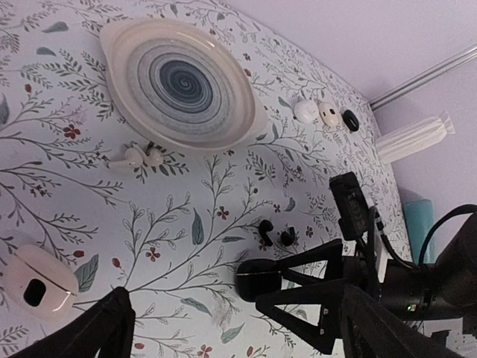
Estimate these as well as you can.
Lateral shift needed to align the end effector with the round ribbed plate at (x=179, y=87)? 0.063m to the left.
How much does the wrist need to advance for the fingertips to be even with the round ribbed plate? 0.220m.
on the wrist cam picture how far up or down is the round ribbed plate from where the fingers aim 0.060m up.
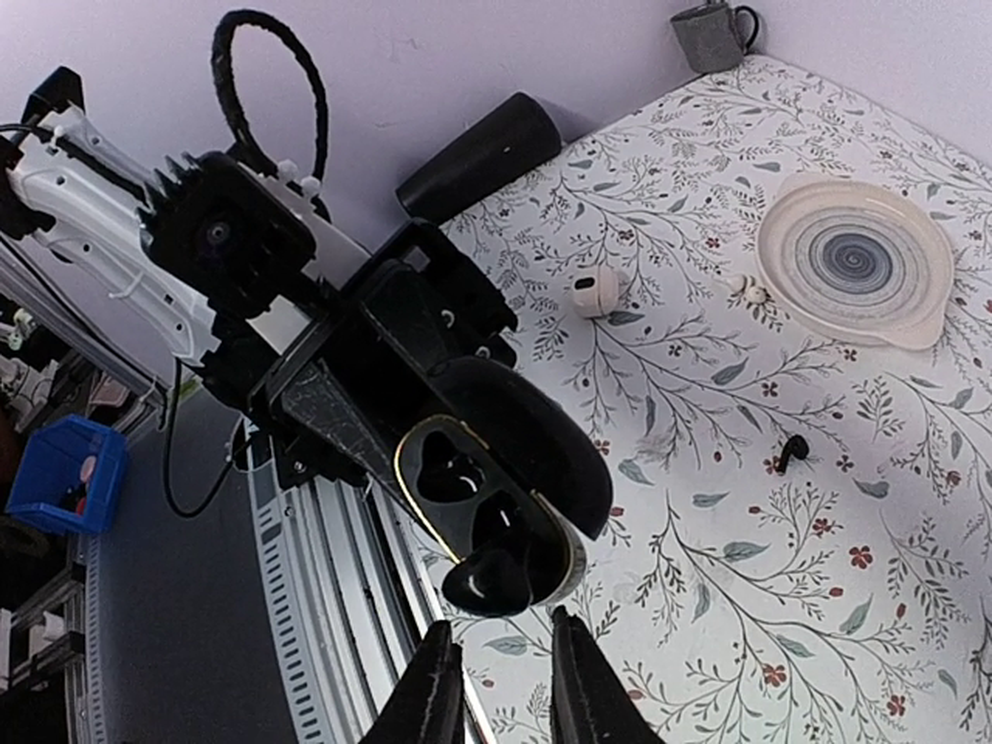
Lateral shift needed to align the end effector with the swirl-patterned plate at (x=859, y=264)? 0.313m to the right.
How much does the wrist need to advance for the fingertips to be even with the swirl-patterned plate? 0.317m.
on the wrist cam picture how far up or down is the swirl-patterned plate from where the fingers aim 0.008m up.
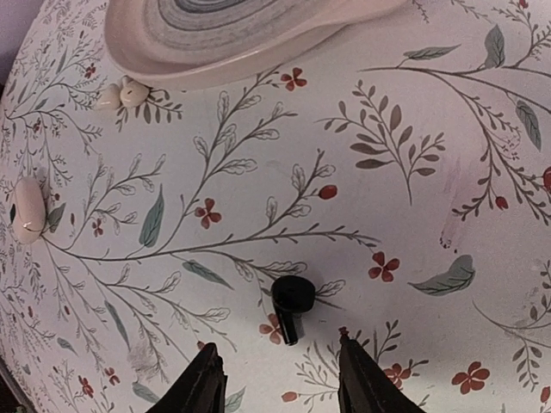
Lateral shift needed to align the end effector with the small white oval case at (x=27, y=208)? 0.195m to the left.
How much does the wrist need to advance for the fingertips to be even with the small white oval case at (x=27, y=208)? 0.093m.
on the wrist cam picture how far up or down is the small white oval case at (x=27, y=208) from where the fingers aim 0.011m up.
